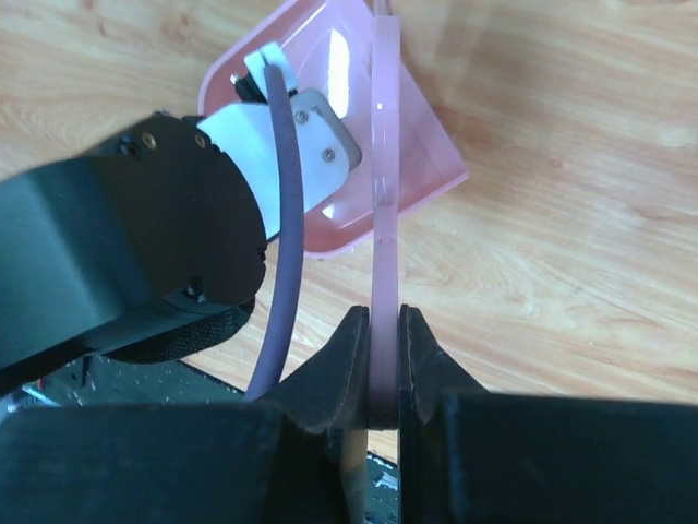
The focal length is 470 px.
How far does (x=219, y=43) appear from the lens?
33.7 centimetres

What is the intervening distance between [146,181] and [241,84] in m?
0.101

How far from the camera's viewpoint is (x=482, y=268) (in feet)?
1.010

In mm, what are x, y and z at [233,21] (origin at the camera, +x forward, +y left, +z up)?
(328, 79, 167)

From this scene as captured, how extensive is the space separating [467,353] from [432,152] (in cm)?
14.2

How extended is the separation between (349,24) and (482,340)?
0.731 feet

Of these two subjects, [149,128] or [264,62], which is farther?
[264,62]

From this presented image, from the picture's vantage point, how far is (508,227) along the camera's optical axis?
294mm

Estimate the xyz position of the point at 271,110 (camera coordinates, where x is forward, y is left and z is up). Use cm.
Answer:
(17.9, 2.9, 5.7)

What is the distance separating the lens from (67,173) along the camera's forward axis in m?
0.098

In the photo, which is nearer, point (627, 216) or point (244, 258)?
point (244, 258)

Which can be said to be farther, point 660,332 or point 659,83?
point 660,332

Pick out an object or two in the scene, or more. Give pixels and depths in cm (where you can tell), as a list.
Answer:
- dustpan [422, 153]: 29.6 cm
- thin pink brush handle [386, 164]

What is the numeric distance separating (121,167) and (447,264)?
242 millimetres

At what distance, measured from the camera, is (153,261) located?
0.352ft

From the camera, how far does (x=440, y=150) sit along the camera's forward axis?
292 millimetres

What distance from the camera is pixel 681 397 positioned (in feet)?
0.922

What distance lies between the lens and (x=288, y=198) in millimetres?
161
